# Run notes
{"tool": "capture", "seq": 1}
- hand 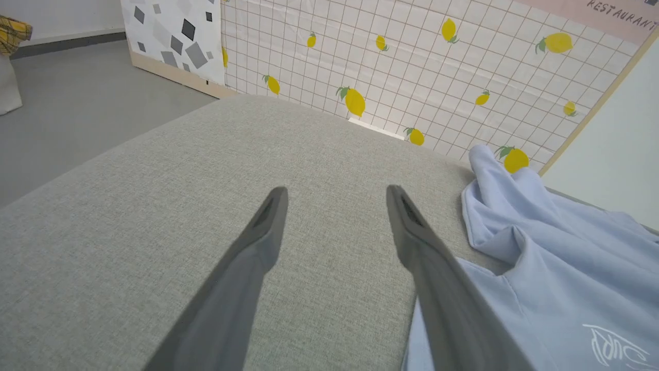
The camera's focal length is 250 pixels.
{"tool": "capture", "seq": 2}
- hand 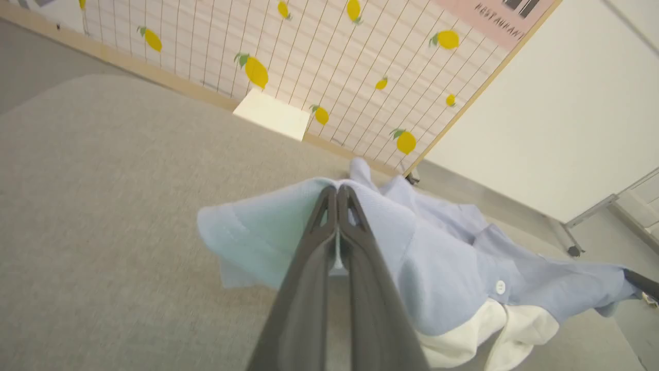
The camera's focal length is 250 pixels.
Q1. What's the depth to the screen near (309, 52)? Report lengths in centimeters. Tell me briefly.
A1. About 78.1 centimetres.

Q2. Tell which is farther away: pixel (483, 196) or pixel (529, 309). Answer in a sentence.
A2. It's pixel (483, 196).

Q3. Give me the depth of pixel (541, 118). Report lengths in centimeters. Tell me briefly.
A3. Roughly 105.4 centimetres.

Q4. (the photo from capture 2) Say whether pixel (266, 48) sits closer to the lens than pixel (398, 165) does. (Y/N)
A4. Y

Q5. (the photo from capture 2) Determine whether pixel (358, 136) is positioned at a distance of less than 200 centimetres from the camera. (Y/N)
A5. Y

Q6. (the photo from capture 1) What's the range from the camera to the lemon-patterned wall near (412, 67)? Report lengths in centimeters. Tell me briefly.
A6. 80.4 centimetres from the camera.

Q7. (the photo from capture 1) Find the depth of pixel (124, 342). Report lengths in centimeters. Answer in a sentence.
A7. It's about 14.7 centimetres away.

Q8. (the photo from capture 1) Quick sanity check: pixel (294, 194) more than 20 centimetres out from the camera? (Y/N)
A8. Y

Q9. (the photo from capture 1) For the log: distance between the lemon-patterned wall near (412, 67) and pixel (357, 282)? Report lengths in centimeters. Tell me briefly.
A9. roughly 78.1 centimetres

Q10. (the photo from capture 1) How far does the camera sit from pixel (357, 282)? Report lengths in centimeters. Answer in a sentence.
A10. It's 20.1 centimetres away.

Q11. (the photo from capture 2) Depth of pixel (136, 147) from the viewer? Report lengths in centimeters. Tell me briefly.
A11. 27.9 centimetres.

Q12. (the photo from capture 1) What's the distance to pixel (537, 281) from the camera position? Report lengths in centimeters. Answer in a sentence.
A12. It's roughly 21.0 centimetres from the lens.

